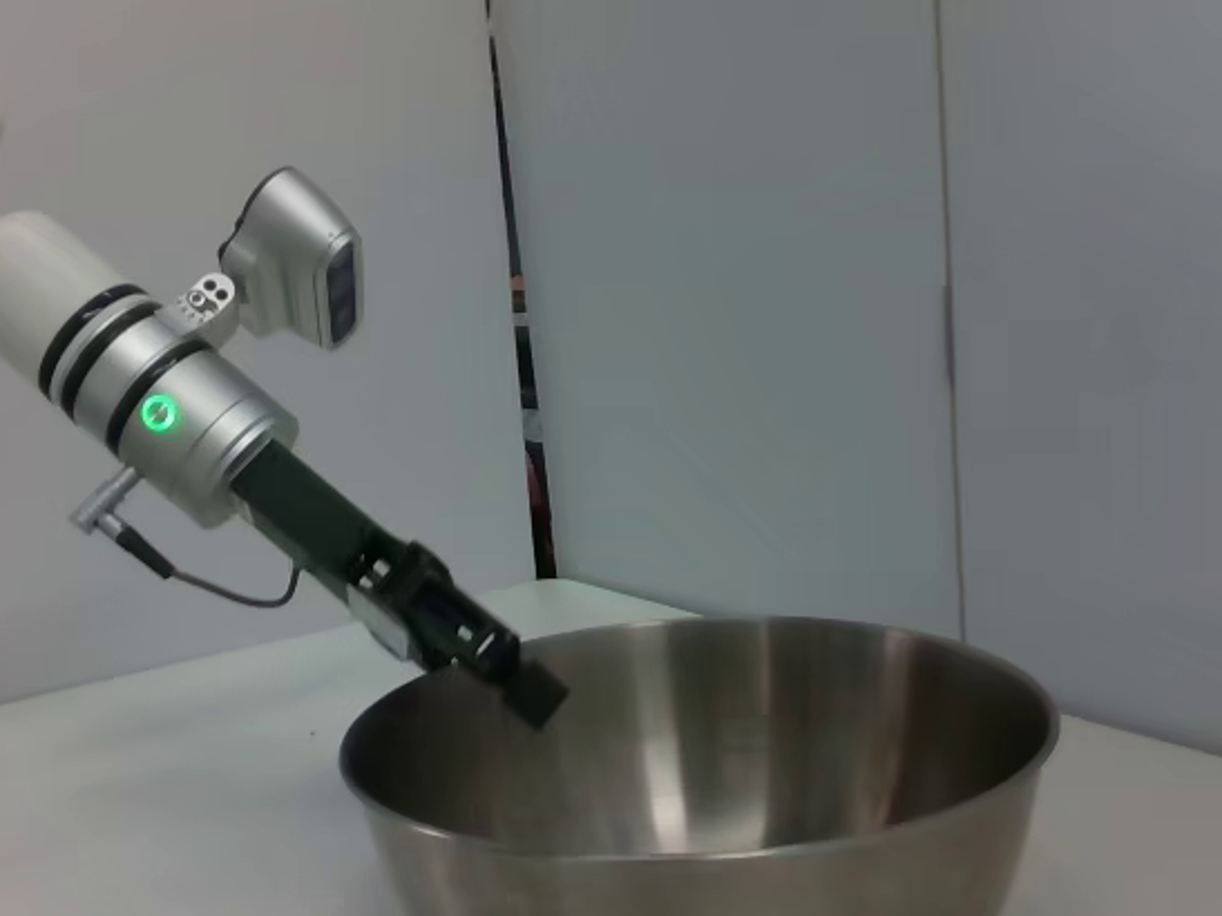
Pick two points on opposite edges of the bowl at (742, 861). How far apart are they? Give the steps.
True size ≈ 17.8 cm
Edge pixels: (378, 845), (1022, 845)
Size in the image = 1022 - 378 = 644 px
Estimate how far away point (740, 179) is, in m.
0.78
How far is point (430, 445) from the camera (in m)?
0.98
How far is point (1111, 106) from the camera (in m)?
0.56
